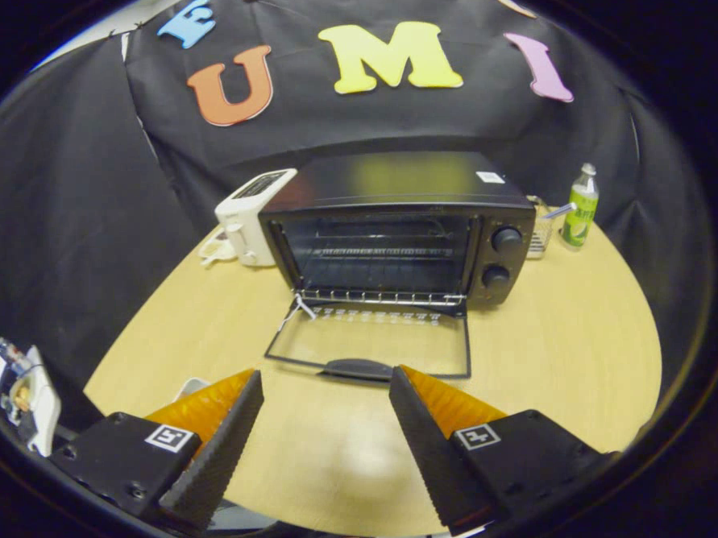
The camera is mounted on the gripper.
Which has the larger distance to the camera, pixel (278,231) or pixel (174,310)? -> pixel (174,310)
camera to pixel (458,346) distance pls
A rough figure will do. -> roughly 32 centimeters
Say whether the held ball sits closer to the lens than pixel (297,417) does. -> I don't see any held ball in this image.
